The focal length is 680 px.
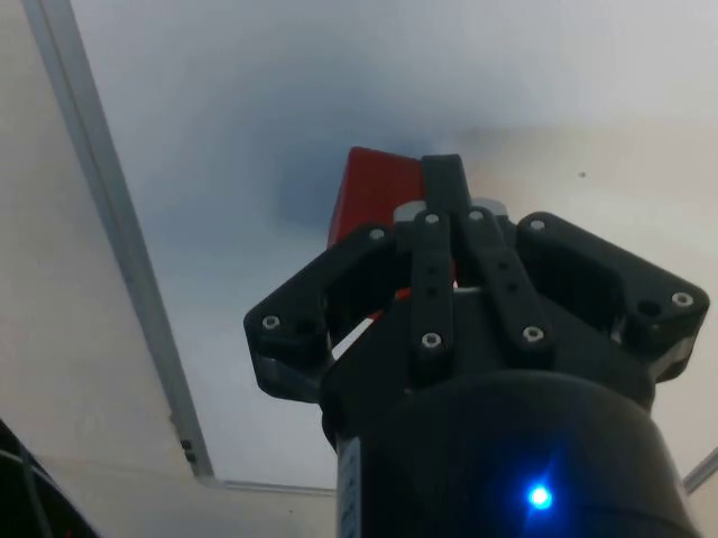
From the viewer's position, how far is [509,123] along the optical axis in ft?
0.90

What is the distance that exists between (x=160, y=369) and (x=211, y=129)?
0.702ft

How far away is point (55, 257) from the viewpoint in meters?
0.37

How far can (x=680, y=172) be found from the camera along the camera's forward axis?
0.28m

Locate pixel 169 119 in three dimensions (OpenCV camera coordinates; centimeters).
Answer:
(-7.9, -6.7, 28.4)

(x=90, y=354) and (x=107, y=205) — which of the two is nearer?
(x=107, y=205)

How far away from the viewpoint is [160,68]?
0.871 feet

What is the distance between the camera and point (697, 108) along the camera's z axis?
26.0 centimetres

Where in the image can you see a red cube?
(370, 196)

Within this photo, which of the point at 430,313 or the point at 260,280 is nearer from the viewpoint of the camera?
the point at 430,313

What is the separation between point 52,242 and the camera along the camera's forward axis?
1.185 ft

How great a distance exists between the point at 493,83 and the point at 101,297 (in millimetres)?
257

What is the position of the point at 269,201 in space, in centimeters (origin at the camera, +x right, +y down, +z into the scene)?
(-4.2, -3.7, 31.7)

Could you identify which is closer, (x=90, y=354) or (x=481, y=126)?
(x=481, y=126)

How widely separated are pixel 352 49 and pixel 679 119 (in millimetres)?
128

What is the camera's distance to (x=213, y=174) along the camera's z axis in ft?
1.01

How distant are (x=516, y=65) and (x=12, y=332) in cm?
35.1

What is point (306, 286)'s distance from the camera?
175 millimetres
